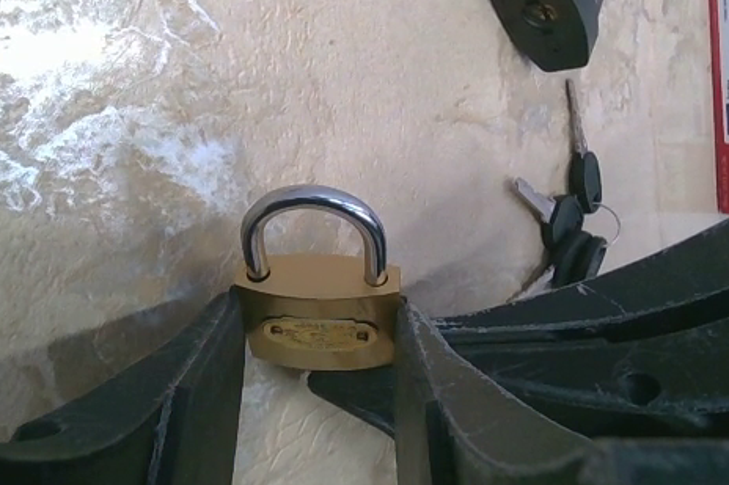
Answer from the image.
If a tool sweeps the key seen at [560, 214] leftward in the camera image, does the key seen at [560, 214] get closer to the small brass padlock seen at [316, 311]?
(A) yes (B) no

A

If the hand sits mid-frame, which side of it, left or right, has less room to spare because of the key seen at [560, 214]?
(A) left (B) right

B

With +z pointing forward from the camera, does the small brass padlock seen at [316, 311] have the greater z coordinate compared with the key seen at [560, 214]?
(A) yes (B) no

B

